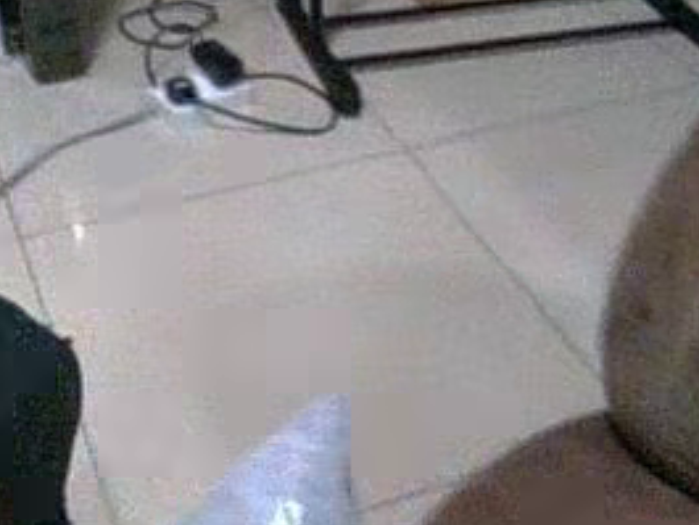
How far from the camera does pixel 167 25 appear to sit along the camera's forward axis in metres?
1.800

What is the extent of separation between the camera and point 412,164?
1515mm

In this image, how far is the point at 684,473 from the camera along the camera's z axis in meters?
0.618

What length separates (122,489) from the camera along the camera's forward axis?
109.2cm

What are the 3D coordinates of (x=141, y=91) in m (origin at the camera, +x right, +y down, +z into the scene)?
(-0.317, -0.262, 1.647)

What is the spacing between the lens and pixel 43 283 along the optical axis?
1318 mm

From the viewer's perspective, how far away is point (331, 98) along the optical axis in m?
1.632

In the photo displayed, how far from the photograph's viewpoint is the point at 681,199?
576 millimetres

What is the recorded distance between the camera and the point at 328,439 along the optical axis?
66.2cm

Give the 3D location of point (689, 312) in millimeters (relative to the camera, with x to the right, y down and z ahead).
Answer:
(181, 27, 570)

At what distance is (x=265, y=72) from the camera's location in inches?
66.70
